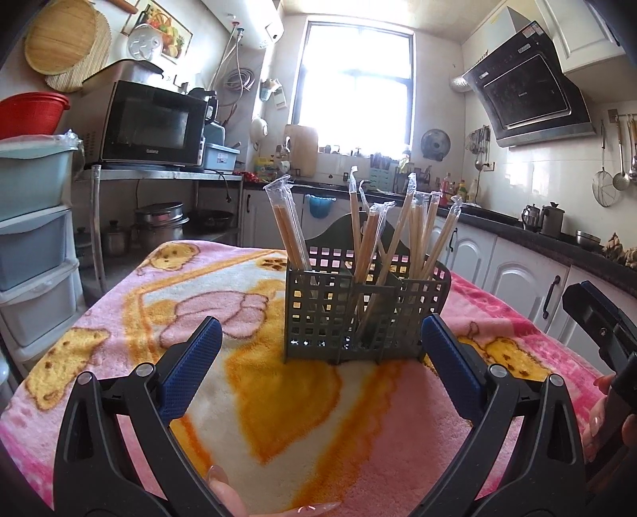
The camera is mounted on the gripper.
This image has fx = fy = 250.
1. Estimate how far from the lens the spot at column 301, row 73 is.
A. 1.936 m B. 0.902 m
A. 1.936 m
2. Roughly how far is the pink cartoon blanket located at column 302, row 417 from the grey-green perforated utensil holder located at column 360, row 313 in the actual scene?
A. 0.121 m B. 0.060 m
A. 0.121 m
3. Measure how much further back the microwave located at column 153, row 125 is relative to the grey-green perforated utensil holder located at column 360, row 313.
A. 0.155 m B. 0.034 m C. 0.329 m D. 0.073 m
C. 0.329 m
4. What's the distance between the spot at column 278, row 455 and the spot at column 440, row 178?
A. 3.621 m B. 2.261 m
B. 2.261 m
